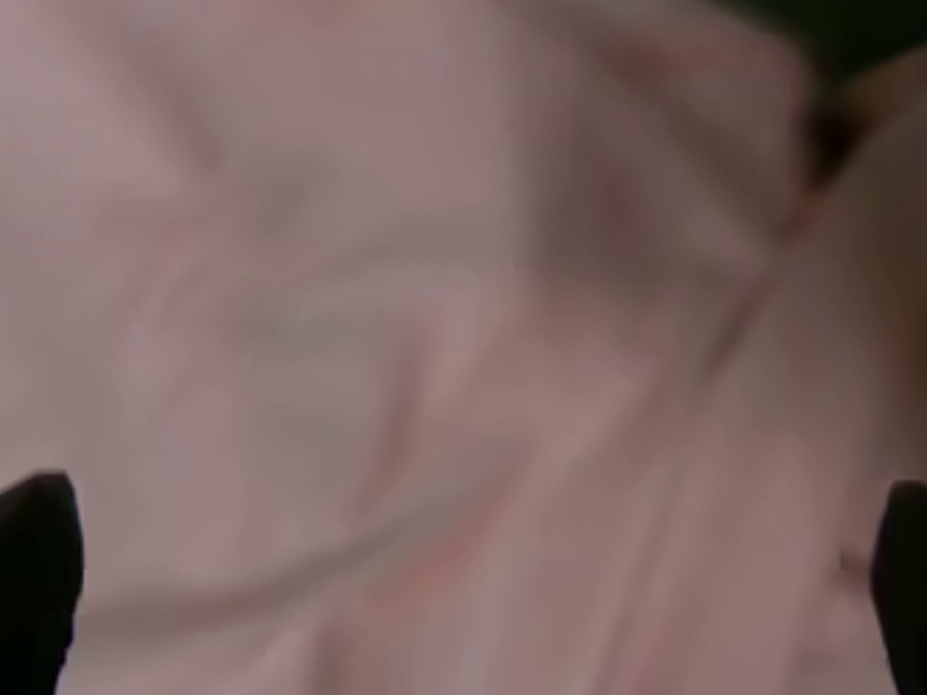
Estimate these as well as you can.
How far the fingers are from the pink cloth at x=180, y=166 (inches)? 8.1 inches
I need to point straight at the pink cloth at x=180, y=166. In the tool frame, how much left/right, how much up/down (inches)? left: 3.6 inches; down: 1.1 inches
